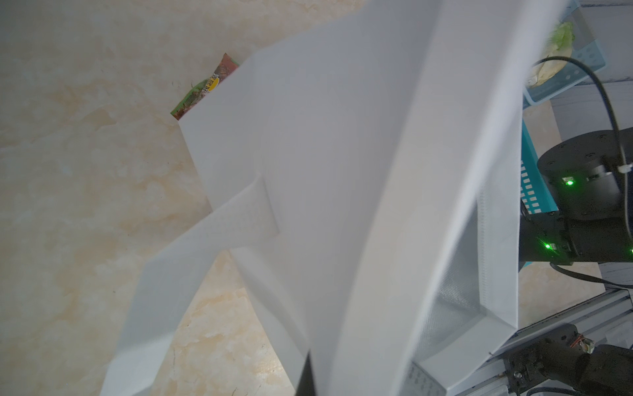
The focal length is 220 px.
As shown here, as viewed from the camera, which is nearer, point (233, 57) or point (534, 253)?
point (534, 253)

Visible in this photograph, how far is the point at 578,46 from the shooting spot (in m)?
0.509

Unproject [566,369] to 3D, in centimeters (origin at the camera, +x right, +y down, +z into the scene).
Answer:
(41.8, 25.5, 37.9)

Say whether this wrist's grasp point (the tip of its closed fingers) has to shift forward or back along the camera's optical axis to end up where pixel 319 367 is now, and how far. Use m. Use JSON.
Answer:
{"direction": "back", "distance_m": 0.026}

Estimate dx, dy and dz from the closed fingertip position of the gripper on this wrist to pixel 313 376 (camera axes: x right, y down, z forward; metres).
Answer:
(-0.003, -0.005, -0.030)

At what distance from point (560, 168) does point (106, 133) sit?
1.779 ft

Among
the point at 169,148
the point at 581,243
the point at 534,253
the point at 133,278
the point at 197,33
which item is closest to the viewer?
the point at 581,243

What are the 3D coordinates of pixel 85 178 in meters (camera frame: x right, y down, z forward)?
(-0.328, -0.042, 0.303)

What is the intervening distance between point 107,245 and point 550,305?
2.689ft

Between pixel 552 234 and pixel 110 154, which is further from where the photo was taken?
pixel 110 154

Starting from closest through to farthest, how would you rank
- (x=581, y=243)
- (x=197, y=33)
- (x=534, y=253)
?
(x=581, y=243) → (x=534, y=253) → (x=197, y=33)

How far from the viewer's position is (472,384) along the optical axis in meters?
0.403

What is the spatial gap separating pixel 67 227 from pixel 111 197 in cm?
5.9

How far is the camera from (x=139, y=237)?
0.309 m

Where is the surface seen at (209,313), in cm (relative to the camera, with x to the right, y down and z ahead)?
(-16.5, 13.9, 31.9)

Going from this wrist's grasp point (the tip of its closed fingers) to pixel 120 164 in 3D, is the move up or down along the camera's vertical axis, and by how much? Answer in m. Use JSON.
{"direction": "up", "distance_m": 0.112}

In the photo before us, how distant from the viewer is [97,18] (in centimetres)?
33.5

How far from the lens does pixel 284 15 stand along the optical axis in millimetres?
415

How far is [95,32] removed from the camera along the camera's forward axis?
332 mm

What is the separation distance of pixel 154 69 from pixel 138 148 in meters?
0.123

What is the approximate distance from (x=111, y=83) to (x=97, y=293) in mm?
280

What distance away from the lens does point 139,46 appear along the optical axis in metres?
0.345

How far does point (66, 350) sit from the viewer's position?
10.79 inches

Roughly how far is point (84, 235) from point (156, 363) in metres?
0.317

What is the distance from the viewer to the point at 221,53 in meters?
0.375

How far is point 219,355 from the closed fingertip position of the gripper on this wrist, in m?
0.302

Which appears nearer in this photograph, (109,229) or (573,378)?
(109,229)
